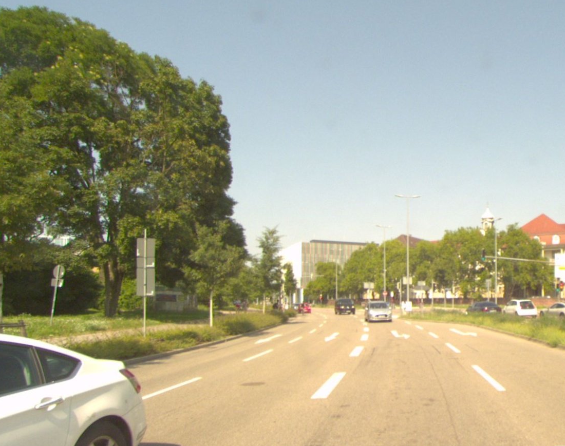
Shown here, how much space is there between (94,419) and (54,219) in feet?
30.2

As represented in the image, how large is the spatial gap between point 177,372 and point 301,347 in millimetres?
5953

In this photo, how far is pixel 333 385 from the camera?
9165 mm

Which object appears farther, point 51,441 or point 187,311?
point 187,311

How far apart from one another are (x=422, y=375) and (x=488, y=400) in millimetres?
3024

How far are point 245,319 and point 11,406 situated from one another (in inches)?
958

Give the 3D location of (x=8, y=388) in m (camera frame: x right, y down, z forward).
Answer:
(-1.66, 1.09, 3.45)

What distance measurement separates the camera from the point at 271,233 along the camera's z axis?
114ft

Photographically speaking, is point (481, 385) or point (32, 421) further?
point (481, 385)

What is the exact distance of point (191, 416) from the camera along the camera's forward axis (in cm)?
742

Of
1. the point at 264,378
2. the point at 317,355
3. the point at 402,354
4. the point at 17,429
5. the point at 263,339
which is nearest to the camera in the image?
the point at 17,429

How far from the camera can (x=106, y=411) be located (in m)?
4.11

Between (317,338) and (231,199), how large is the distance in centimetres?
1574

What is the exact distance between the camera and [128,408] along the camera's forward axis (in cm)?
444

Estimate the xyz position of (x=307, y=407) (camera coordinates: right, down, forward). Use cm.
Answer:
(40, 293, 733)

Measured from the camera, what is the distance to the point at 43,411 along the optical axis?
3.62m

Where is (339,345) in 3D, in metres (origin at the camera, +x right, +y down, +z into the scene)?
(2.17, 4.62, 17.53)

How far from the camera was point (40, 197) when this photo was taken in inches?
455

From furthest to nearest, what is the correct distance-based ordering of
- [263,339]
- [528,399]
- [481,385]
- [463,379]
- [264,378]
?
[263,339] > [264,378] > [463,379] > [481,385] > [528,399]

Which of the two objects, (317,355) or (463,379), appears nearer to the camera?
(463,379)

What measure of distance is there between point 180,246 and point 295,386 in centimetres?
2579

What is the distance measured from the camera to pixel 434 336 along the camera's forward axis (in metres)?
19.2

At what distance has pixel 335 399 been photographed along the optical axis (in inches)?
306
